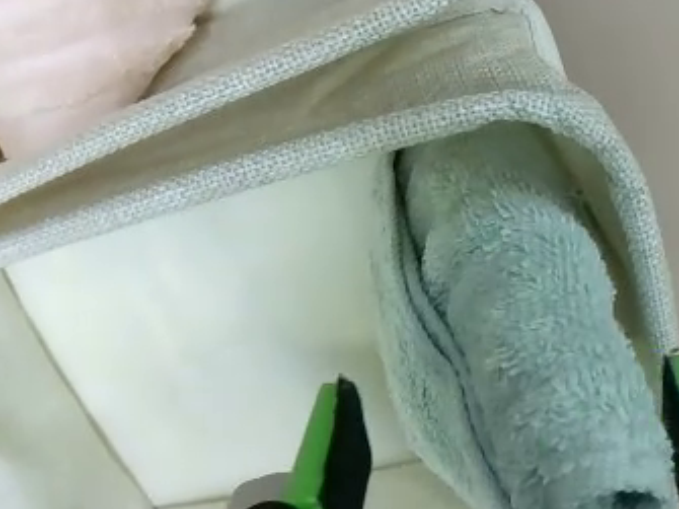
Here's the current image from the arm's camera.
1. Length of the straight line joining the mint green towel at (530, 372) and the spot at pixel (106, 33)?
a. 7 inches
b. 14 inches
a.
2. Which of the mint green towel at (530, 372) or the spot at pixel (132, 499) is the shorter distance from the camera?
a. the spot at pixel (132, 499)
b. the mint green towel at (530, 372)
b.
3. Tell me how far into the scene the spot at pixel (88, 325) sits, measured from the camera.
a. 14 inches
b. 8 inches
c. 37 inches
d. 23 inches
a.
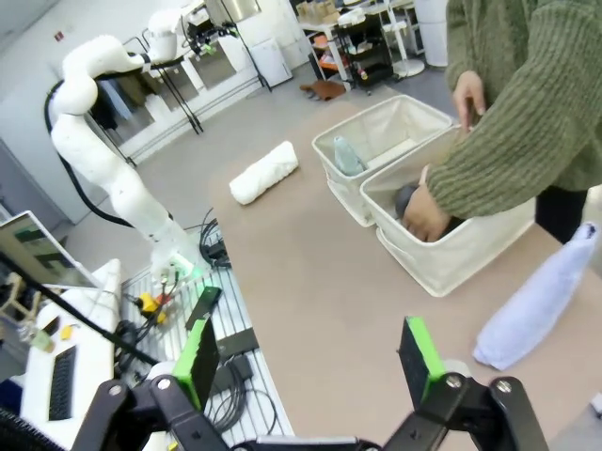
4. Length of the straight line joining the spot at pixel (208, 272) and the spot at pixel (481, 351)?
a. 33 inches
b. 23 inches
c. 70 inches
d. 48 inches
a.
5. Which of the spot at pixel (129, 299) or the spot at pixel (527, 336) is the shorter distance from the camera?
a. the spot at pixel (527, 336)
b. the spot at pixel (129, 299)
a.
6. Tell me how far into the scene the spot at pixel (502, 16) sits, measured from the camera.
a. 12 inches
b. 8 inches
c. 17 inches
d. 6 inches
c.
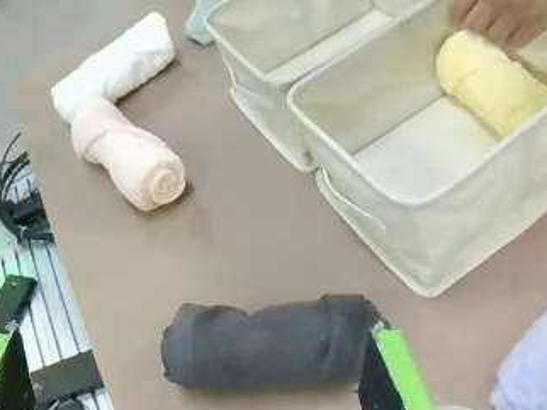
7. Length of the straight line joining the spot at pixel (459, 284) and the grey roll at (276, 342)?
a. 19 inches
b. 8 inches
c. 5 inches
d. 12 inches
b.
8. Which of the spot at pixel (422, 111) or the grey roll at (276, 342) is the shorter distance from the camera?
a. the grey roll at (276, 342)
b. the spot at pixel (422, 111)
a.
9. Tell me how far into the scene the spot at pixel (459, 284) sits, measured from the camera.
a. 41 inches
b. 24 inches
b.
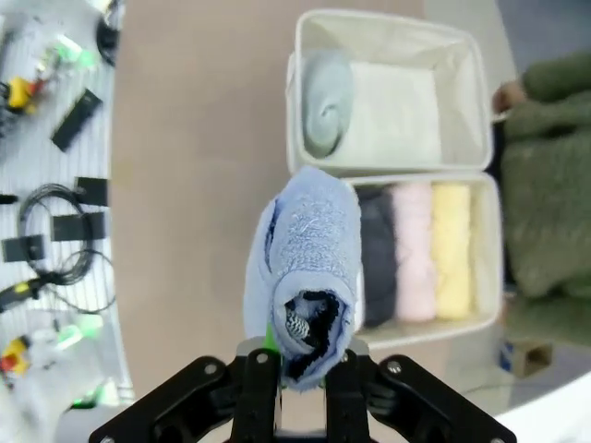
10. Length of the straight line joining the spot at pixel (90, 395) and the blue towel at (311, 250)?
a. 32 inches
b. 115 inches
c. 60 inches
a.
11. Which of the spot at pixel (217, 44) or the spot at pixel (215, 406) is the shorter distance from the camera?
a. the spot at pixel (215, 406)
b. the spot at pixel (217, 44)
a.
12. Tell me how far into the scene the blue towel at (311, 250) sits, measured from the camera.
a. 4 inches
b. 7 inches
a.
